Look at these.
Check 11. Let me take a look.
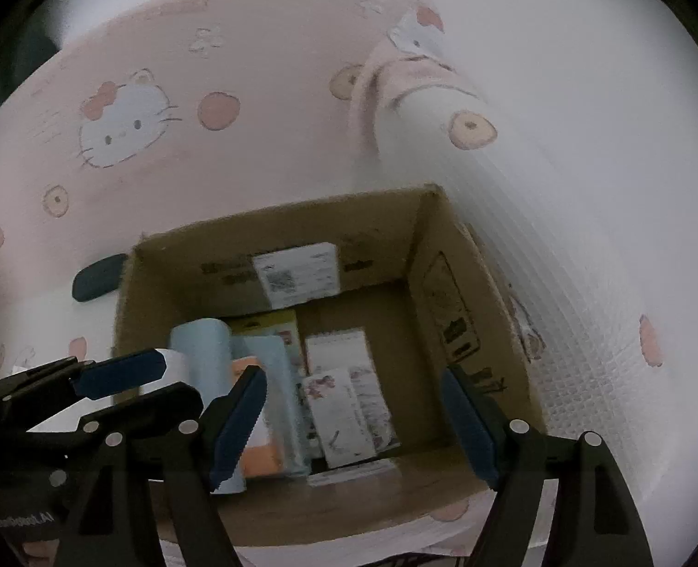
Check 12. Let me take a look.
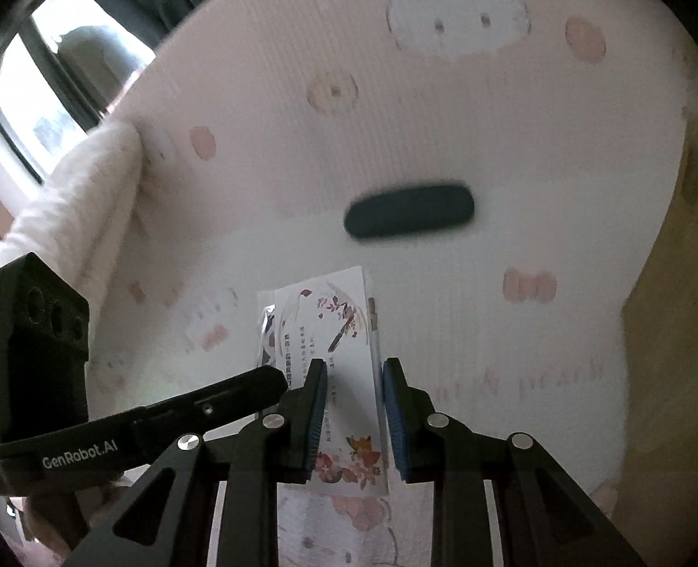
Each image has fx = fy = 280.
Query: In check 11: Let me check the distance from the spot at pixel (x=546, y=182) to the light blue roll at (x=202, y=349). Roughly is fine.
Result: about 0.35 metres
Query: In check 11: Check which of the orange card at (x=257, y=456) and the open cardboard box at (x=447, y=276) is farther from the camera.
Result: the open cardboard box
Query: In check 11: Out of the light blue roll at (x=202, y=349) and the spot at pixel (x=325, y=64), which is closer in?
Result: the light blue roll at (x=202, y=349)
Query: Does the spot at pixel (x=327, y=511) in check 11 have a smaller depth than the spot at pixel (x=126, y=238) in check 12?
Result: yes
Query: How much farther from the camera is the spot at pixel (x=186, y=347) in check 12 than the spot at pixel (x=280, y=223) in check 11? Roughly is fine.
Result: 0.15 metres
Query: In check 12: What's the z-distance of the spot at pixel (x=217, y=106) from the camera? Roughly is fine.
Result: about 0.36 metres
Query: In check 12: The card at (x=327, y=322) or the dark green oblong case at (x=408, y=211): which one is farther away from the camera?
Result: the dark green oblong case
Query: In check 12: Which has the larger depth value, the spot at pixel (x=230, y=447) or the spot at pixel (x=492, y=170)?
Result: the spot at pixel (x=492, y=170)
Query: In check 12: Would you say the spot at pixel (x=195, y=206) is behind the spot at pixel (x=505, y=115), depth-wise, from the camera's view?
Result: yes
